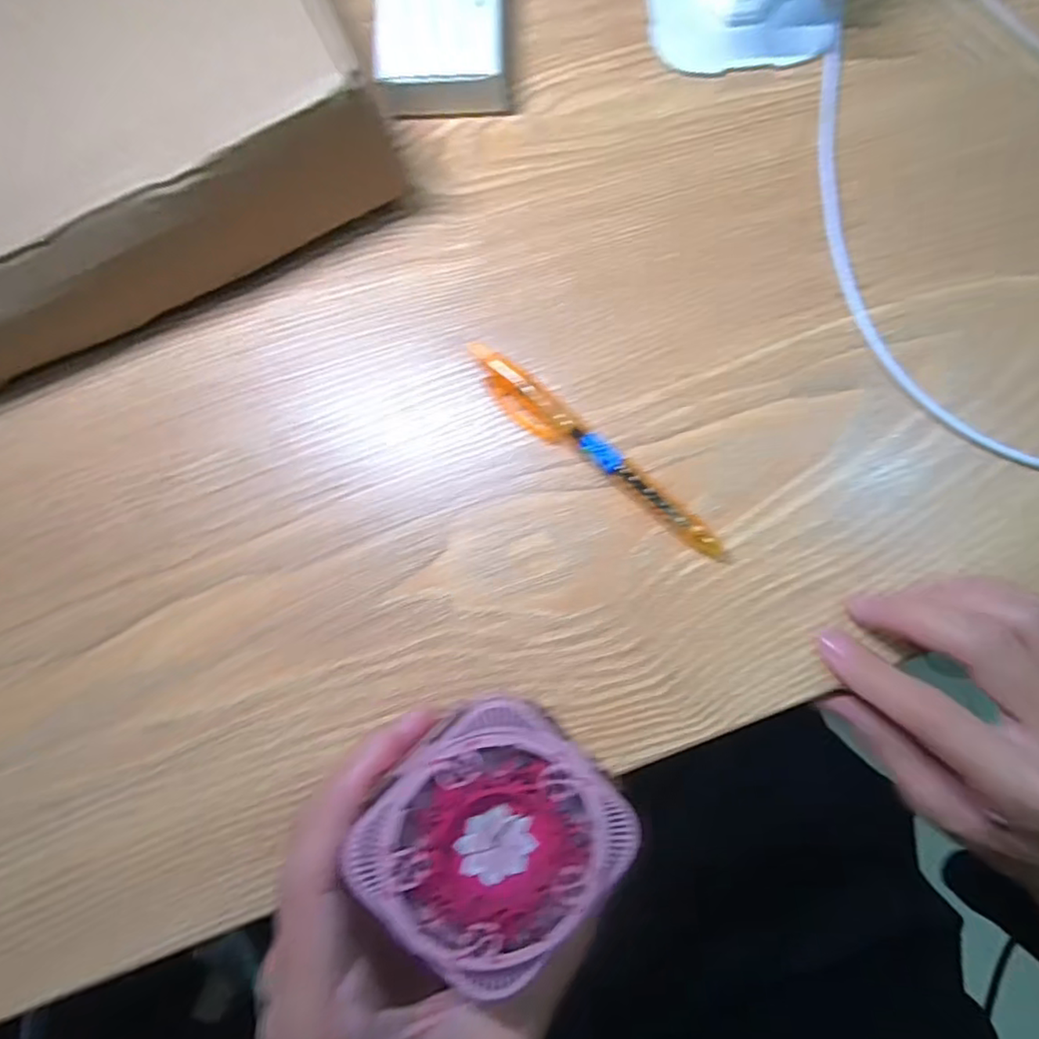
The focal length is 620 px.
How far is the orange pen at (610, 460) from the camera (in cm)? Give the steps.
Edge pixels: (472, 348), (722, 562)
Physical size parallel to the image plane ~ 14.1 cm
Size in pixels = sqrt((722 - 472)**2 + (562 - 348)**2) = 329 px
Depth = focal length * physical size / size in pixels = 620 * 14.1 / 329 = 26.6 cm
